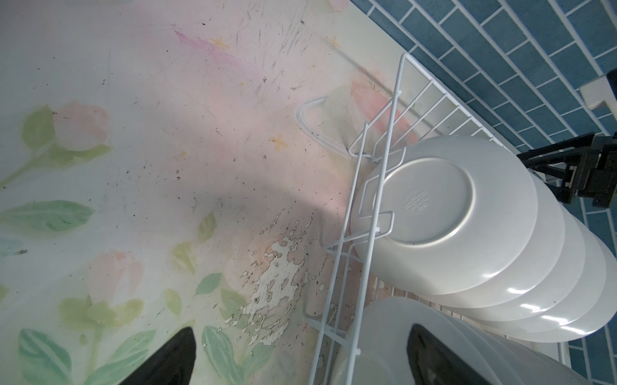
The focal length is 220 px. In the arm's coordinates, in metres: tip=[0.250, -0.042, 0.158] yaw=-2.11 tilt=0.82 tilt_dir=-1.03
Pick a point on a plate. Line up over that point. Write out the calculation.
Plate: at (459, 195)
Going straight down, the gripper lands at: (231, 295)
Gap right in the picture ≈ 0.190 m
Gap up in the picture ≈ 0.090 m
Picture right, in the arm's axes = (cos(yaw), sin(yaw)) = (cos(-2.11), sin(-2.11)) = (-0.513, -0.858)
Picture up, in the arm's axes = (-sin(yaw), cos(yaw)) = (0.858, -0.513)
Move = gap right × picture right + gap up × picture up = 0.190 × (-0.513, -0.858) + 0.090 × (0.858, -0.513) = (-0.020, -0.209) m
Target = tip + move = (0.250, -0.042) + (-0.020, -0.209) = (0.230, -0.251) m
Length of the move = √((-0.020)² + (-0.209)²) = 0.210 m
Lined up to begin with (within 0.02 m)? 0.210 ≥ 0.02, so no
